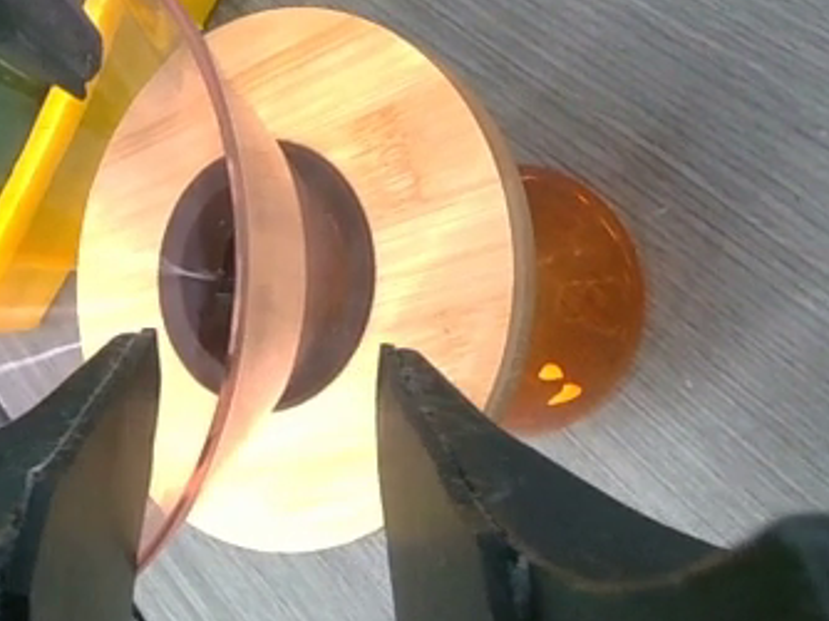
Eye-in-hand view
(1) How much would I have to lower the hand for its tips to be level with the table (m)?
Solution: 0.192m.
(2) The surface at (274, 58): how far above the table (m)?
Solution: 0.141m.
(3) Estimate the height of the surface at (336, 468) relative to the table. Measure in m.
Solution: 0.141m.
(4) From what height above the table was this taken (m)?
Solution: 0.311m.
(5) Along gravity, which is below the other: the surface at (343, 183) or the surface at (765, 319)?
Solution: The surface at (765, 319).
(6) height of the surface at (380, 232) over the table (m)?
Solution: 0.140m.
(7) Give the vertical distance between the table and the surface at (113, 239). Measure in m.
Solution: 0.141m.
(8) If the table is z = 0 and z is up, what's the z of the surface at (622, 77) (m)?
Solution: 0.000m.
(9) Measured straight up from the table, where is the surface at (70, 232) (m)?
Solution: 0.147m.
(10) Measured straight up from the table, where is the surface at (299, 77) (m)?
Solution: 0.141m.
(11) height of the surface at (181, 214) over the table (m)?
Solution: 0.141m.
